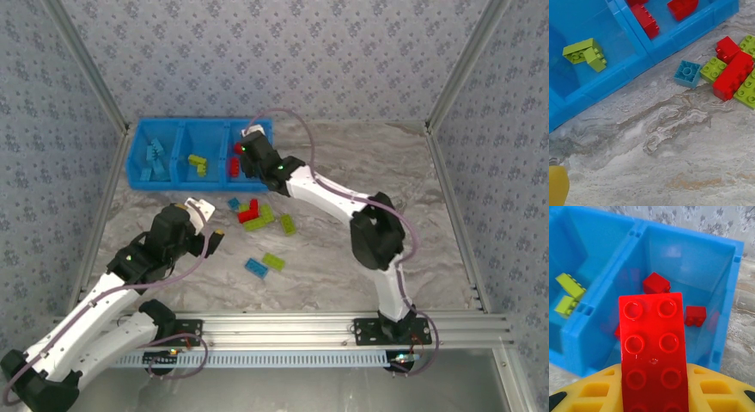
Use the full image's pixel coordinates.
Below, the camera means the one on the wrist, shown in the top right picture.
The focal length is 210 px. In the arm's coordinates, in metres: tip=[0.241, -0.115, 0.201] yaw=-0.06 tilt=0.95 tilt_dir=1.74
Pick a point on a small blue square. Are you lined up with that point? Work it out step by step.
Small blue square: pixel (687, 73)
Going straight down, the gripper lands at: (719, 195)
Gap right in the image ≈ -0.028 m
Gap up in the image ≈ 0.167 m
Image right, in the arm's axes = (cos(yaw), sin(yaw)) = (cos(-0.06), sin(-0.06)) = (0.998, -0.060)
Image up, in the arm's axes = (-sin(yaw), cos(yaw)) = (0.060, 0.998)
Move = gap right × image right + gap up × image up = -0.028 × (0.998, -0.060) + 0.167 × (0.060, 0.998) = (-0.018, 0.168) m
Goal = tip + move = (0.241, -0.115) + (-0.018, 0.168) = (0.223, 0.053) m
Length of the move = √((-0.018)² + 0.168²) = 0.169 m
Lined up (within 0.02 m)? 0.169 ≥ 0.02, so no
